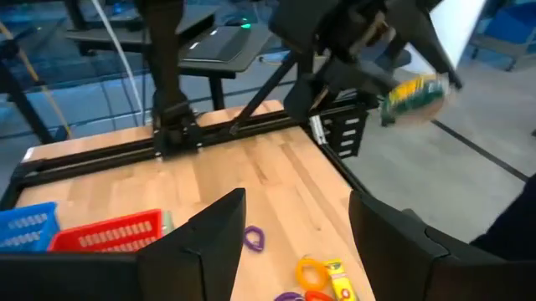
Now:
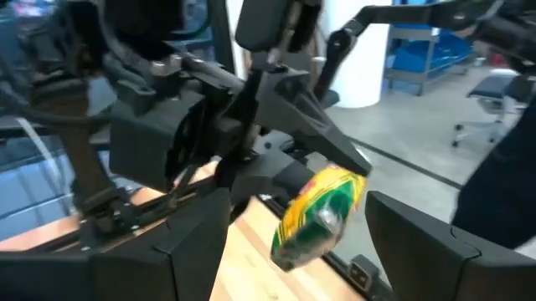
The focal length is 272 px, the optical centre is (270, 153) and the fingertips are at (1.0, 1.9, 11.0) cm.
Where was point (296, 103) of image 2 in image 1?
[423, 12]
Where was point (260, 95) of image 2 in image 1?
[391, 0]
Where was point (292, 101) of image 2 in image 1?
[421, 9]
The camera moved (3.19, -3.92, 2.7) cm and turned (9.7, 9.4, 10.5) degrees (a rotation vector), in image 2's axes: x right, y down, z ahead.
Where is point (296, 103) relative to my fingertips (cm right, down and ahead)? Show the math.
In image 1: (423, 12)
Lens distortion: small
Without the rotation = (423, 12) rotated by (-9.7, -9.4, -10.5) degrees = (341, 55)
Disparity in y = 55 − 103 = -48 px
Pixels from centre = 55 − 153 = -98 px
Depth = (focal length × move down − pixels from centre × move ahead) / disparity = (272 × (-3.92) − (-98) × 2.7) / (-48) = (-1066.24 − (-264.6)) / (-48) = -801.64 / (-48) = 16.7 cm
Right of the camera = (x − centre x) × depth / focal length = (296 − 270) × 16.7 / 272 = 1.6 cm
Down from the camera = (y − centre y) × depth / focal length = (103 − 153) × 16.7 / 272 = -3.1 cm
From the fingertips = (right, down, depth) − fingertips = (1.6, -3.1, 16.7) − (1.0, 1.9, 11.0) = (0.6, -5.0, 5.7) cm
Between the fingers? no
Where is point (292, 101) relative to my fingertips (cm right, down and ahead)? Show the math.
In image 1: (421, 9)
Lens distortion: small
Without the rotation = (421, 9) rotated by (-9.7, -9.4, -10.5) degrees = (338, 53)
Disparity in y = 53 − 101 = -48 px
Pixels from centre = 53 − 153 = -100 px
Depth = (focal length × move down − pixels from centre × move ahead) / disparity = (272 × (-3.92) − (-100) × 2.7) / (-48) = (-1066.24 − (-270)) / (-48) = -796.24 / (-48) = 16.6 cm
Right of the camera = (x − centre x) × depth / focal length = (292 − 270) × 16.6 / 272 = 1.3 cm
Down from the camera = (y − centre y) × depth / focal length = (101 − 153) × 16.6 / 272 = -3.2 cm
From the fingertips = (right, down, depth) − fingertips = (1.3, -3.2, 16.6) − (1.0, 1.9, 11.0) = (0.3, -5.1, 5.6) cm
Between the fingers? no
